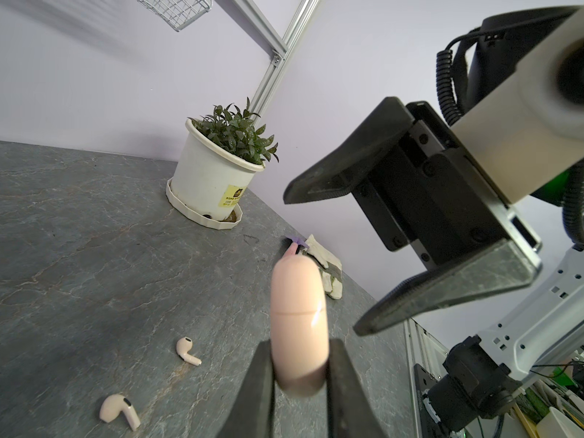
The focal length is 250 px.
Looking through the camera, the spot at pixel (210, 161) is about seventeen inches away.
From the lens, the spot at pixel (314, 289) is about three inches away.
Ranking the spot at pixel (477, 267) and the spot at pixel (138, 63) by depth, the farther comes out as the spot at pixel (138, 63).
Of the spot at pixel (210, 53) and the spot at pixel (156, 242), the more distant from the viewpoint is the spot at pixel (210, 53).
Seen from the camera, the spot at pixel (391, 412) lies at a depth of fifteen inches.
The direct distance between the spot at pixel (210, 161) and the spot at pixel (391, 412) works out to nineteen inches.
